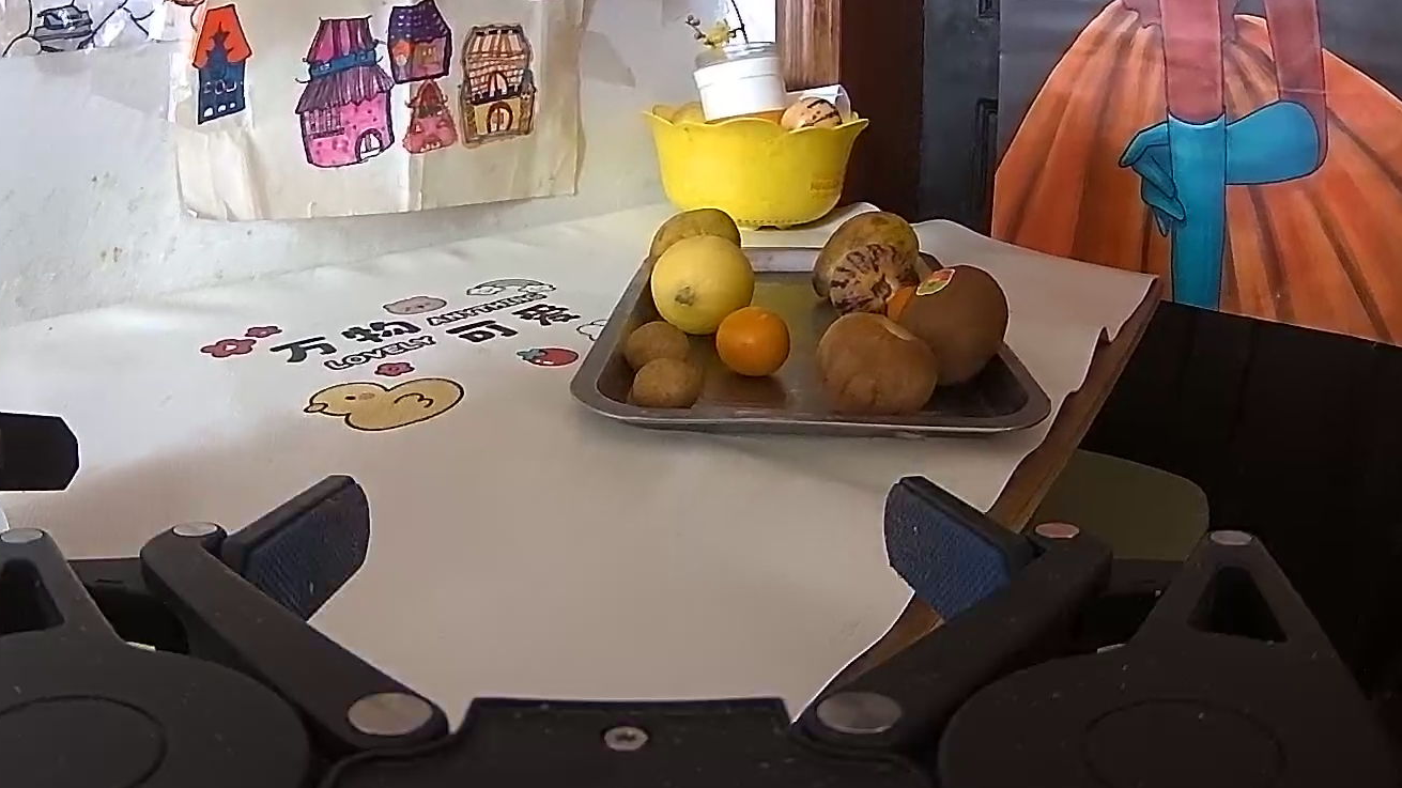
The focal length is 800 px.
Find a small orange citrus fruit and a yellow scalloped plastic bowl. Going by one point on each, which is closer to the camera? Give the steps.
Small orange citrus fruit: at (754, 341), depth ≈ 37.5 cm
Yellow scalloped plastic bowl: at (757, 173), depth ≈ 67.8 cm
Depths: 37.5 < 67.8
Closer: small orange citrus fruit
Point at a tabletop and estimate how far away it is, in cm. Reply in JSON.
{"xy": [511, 571], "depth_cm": 23.0}
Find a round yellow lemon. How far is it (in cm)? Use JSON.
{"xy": [704, 282], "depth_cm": 42.1}
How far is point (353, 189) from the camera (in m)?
0.582
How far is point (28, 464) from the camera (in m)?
0.143
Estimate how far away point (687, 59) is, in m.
0.836
